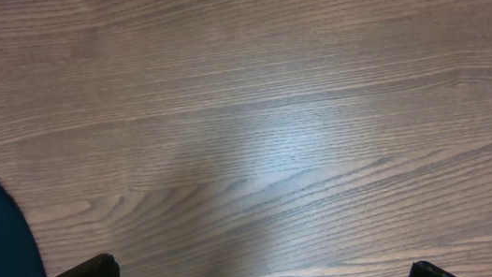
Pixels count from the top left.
does the black fabric at (x=1, y=251) fall within 0.3 m of gripper tips
Reply YES or NO. Answer: NO
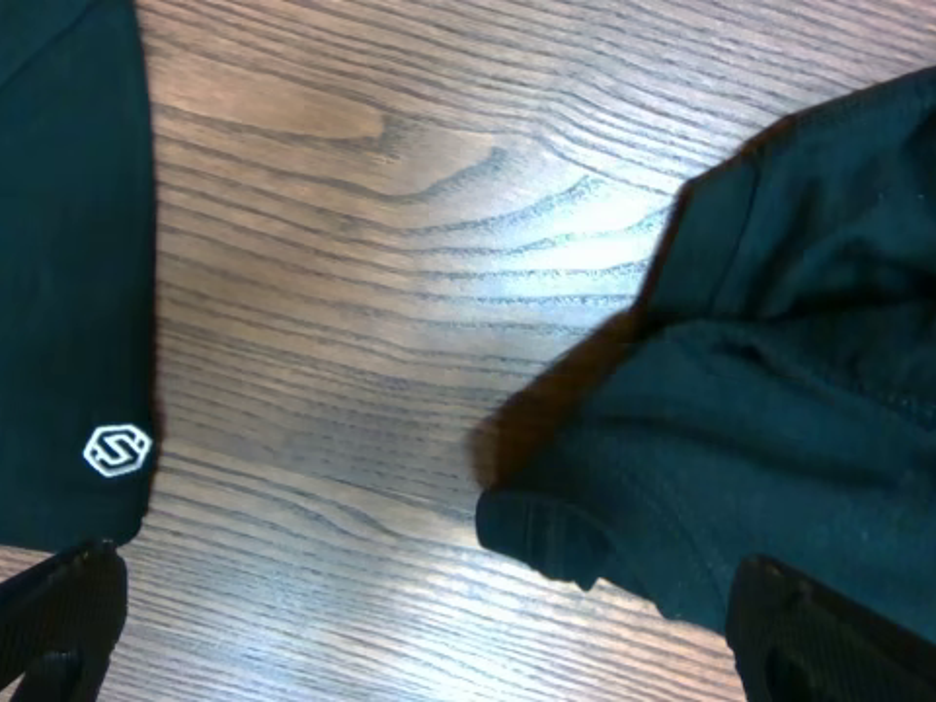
does the white logo fall within 0.06 m of gripper tips
Reply YES or NO. Answer: NO
